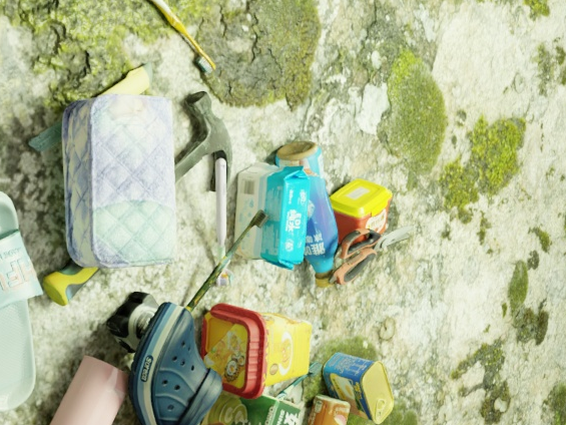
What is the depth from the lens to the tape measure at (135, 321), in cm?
113.6
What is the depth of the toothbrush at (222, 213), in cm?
119.1
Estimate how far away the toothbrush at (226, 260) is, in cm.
120.0
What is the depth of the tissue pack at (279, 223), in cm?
124.0
